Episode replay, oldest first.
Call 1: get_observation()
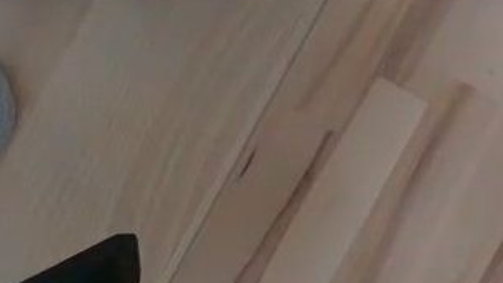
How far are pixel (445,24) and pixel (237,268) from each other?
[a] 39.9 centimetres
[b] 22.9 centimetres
[b]
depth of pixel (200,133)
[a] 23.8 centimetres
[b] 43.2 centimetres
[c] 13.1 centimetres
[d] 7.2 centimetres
[a]
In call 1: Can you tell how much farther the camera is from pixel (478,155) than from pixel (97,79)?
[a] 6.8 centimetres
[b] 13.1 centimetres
[b]
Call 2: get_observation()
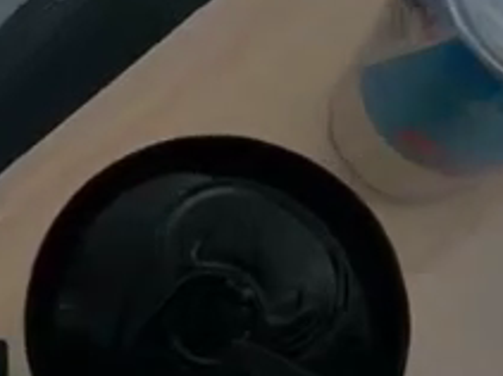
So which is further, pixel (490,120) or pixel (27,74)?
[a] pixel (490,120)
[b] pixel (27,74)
[b]
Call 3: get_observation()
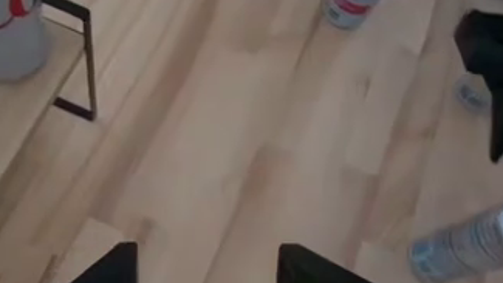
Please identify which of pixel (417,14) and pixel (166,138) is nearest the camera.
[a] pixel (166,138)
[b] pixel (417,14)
[a]
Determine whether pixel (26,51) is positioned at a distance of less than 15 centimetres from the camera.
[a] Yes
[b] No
[b]
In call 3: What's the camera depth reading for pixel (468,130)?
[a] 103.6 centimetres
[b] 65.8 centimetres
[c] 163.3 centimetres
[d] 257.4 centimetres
[b]
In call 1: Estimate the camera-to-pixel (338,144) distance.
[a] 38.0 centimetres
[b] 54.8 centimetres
[a]
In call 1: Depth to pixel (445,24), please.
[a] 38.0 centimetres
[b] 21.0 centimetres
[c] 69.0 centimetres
[a]
